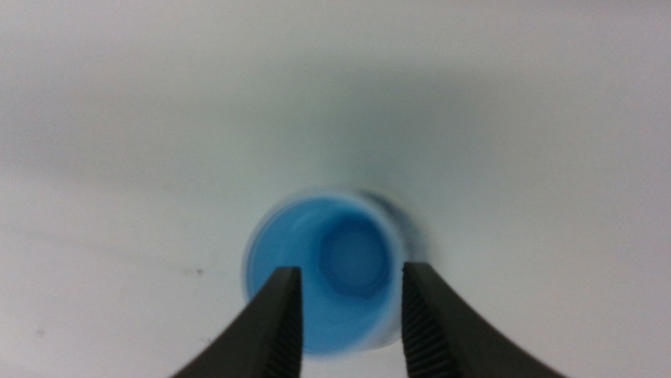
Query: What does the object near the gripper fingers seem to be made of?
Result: Probably plastic.
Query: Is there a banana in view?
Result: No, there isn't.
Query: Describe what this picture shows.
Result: A blue cup sits on a pale surface, with two dark gripper fingers reaching in from the bottom of the view.
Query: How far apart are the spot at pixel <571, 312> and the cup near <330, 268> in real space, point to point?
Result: 12.2 centimetres
